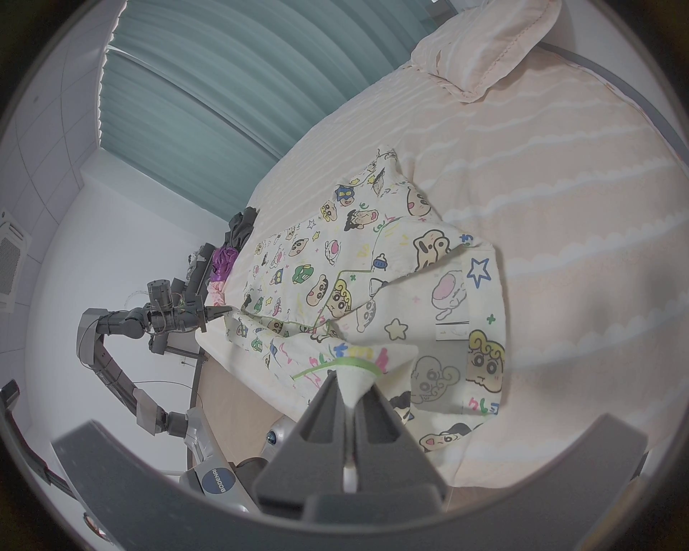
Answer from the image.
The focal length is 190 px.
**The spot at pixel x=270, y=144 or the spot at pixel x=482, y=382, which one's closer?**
the spot at pixel x=482, y=382

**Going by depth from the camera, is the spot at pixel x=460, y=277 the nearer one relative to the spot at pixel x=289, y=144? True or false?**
true

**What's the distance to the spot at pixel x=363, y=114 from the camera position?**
about 54.0 centimeters

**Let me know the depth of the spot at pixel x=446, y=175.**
about 21.0 centimeters

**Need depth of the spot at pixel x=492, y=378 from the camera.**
about 10.3 centimeters

